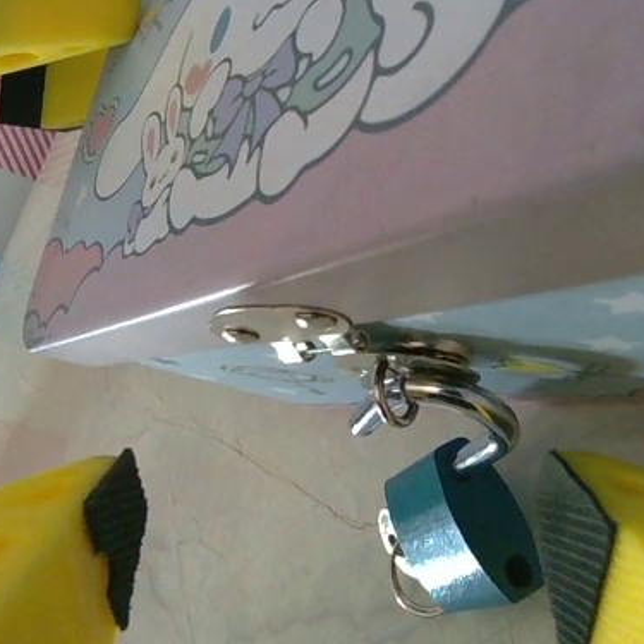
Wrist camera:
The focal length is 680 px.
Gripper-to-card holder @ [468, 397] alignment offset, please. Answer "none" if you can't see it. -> none
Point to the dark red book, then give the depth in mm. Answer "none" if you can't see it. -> none
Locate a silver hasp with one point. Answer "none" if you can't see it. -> [285, 325]
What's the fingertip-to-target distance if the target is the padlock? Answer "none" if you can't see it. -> Approximately 25 mm.
